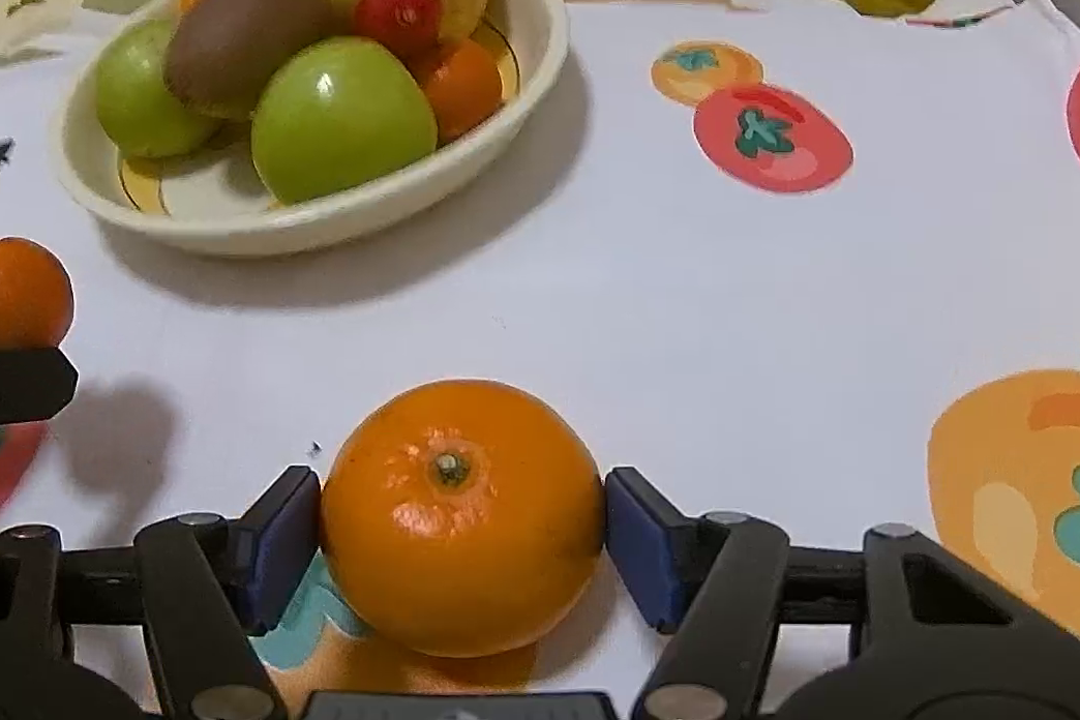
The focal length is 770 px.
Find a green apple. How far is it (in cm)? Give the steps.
Location: (342, 113)
Opposite edges: (251, 148), (416, 82)
Size in pixels = sqrt((416 - 251)**2 + (148 - 82)**2) = 178 px
Real size ~ 5.5 cm
Distance = focal length * real size / size in pixels = 770 * 5.5 / 178 = 23.8 cm
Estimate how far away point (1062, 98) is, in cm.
24.3
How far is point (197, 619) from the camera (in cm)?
7.1
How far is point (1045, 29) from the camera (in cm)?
25.9
